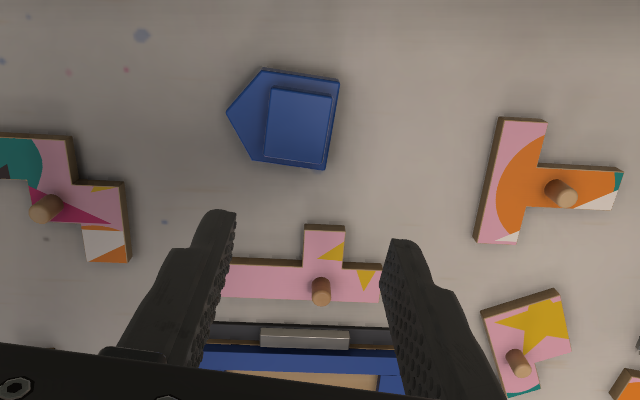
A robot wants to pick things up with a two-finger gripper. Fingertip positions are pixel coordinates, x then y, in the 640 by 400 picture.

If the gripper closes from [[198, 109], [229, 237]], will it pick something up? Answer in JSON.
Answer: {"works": false, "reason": "misses"}

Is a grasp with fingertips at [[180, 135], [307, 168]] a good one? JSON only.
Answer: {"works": false, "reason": "finger_hits_object"}

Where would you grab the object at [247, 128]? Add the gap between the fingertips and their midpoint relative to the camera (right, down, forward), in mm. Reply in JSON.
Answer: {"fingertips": [[208, 106], [352, 128]], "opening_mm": 80, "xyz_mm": [-21, -45, 252]}

